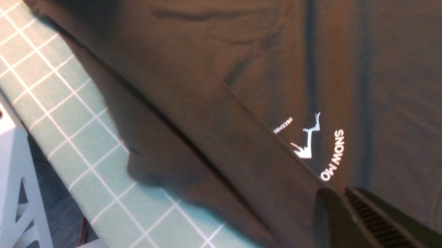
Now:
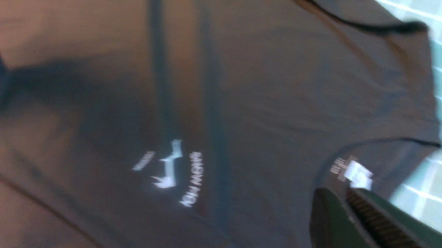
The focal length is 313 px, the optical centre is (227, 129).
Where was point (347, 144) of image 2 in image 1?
out of view
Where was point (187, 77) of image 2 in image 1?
[340, 51]
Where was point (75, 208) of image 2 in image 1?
[212, 153]
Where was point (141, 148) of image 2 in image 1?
[281, 113]
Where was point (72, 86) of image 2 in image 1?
[223, 39]
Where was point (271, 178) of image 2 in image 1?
[419, 177]
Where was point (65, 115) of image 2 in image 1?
[213, 65]
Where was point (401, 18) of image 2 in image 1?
out of view
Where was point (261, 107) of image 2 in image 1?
[419, 99]
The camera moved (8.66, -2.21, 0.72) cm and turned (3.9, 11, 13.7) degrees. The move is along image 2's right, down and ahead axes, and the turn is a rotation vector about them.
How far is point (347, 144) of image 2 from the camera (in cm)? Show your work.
Same point in image 1: out of view, so can't triangulate
Estimated depth ≈ 33.5 cm
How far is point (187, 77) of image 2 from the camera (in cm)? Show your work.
Same point in image 1: (340, 51)
Lens distortion: small
Without the rotation = (340, 51) rotated by (-3.9, -11, -13.7) degrees = (257, 60)
Parallax in x = 257 − 187 = 70 px
Pixels from centre = 257 − 227 = 30 px
Depth = (focal length × move right − pixels from centre × move ahead) ÷ parallax = (313 × 8.66 − 30 × 0.72) ÷ 70 = (2710.58 − 21.6) ÷ 70 = 2688.98 ÷ 70 = 38.4 cm
